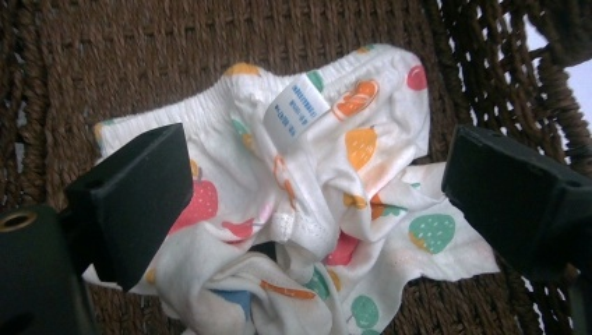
Moving sideways, through which edge could the basket weave @ column 105, row 59 leave the frame after the shorter trip: left or right? left
Suppose a depth sensor's output is colored so far things are bright and near things are dark. Which of the basket weave @ column 105, row 59 or the small white care tag @ column 299, row 106 shows up darker? the small white care tag
In the camera image, which way does the gripper travel when it goes straight from the small white care tag @ column 299, row 106 over to the basket weave @ column 105, row 59: left or right? left
